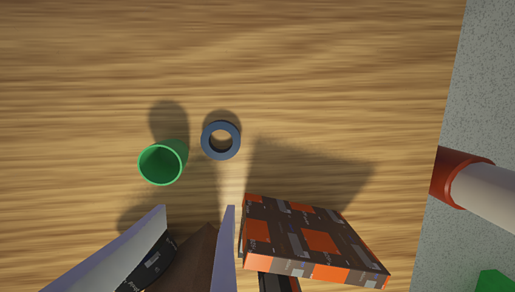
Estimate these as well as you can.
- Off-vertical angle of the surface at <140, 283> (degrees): 72
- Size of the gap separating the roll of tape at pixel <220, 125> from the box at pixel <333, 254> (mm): 63
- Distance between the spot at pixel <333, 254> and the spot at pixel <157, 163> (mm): 241
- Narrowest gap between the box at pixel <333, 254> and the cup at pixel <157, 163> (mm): 93
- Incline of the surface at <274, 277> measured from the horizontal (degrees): 90
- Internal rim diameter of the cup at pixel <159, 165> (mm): 45
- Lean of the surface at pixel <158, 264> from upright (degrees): 38
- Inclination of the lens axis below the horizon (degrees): 75
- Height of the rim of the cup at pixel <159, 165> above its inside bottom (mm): 51
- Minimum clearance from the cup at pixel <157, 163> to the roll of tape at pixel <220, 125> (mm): 20
